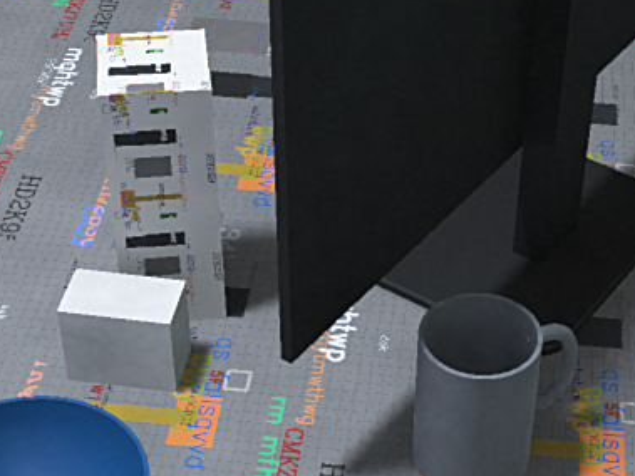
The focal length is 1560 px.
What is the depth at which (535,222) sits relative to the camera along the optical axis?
44.36 inches

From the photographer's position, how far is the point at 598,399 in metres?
1.05

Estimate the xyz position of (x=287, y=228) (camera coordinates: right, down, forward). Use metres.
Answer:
(-0.016, -0.005, 0.867)

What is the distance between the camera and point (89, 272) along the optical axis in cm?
106.3

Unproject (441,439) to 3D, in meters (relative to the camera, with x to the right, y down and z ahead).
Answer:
(0.077, 0.125, 0.964)

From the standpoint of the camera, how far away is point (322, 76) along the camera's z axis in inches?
32.81

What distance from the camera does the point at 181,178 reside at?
1037 millimetres

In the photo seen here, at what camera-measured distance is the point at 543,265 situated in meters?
1.15

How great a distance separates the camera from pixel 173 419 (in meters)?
1.04

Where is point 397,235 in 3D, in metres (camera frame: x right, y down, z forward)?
(0.051, -0.002, 0.986)

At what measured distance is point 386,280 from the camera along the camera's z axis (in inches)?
44.69

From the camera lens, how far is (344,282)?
94.9cm
